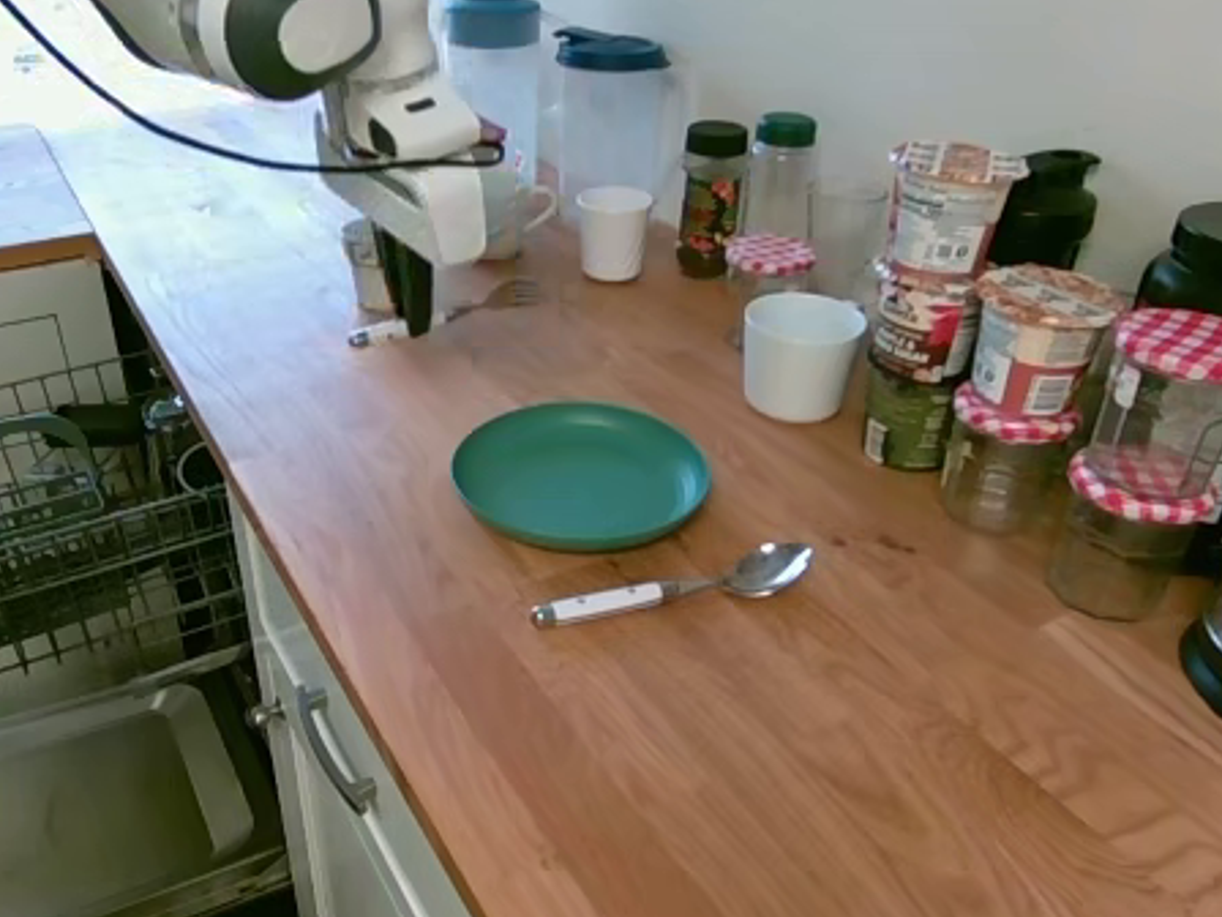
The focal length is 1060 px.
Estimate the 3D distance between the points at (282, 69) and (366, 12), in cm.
6.9
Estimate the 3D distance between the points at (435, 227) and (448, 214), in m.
0.013
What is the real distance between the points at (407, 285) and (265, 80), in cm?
22.0
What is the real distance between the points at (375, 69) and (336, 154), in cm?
13.5
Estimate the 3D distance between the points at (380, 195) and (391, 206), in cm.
1.6
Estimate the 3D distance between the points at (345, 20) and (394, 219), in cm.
16.2
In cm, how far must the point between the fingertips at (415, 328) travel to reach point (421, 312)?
2.5
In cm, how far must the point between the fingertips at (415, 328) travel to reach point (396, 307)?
2.6
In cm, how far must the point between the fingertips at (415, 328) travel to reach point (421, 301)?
3.5
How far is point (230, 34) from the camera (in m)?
0.617
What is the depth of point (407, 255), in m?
0.807
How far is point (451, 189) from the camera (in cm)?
71.9
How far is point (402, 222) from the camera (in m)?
0.771
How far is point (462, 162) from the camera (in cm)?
72.4
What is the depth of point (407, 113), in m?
0.712
